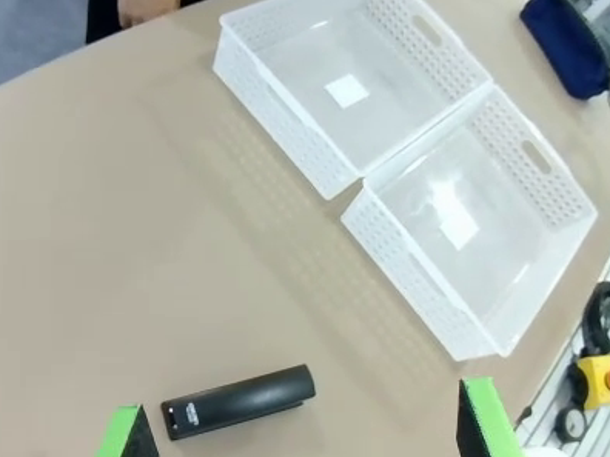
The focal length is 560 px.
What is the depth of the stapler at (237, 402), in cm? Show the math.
Real size ≈ 12.1 cm
Endpoints: (165, 422), (313, 382)
Size in the image = √((313 - 165)² + (422 - 382)²) = 153 px
Depth = focal length × real size / size in the image = 560 × 12.1 / 153 = 44.3 cm
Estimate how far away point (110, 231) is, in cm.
48.3
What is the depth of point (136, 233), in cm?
49.0
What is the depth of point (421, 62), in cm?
69.0
